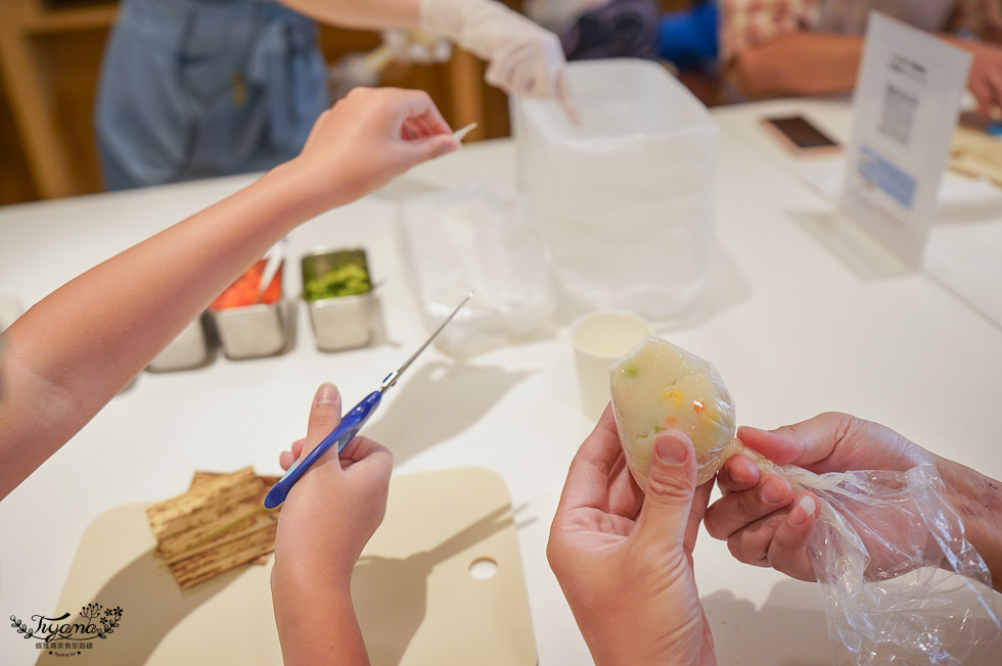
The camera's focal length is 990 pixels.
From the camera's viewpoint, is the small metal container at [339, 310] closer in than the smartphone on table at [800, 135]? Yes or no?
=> Yes.
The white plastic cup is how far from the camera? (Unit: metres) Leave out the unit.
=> 0.827
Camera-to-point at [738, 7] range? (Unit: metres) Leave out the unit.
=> 1.411
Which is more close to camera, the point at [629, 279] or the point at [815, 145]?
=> point at [629, 279]
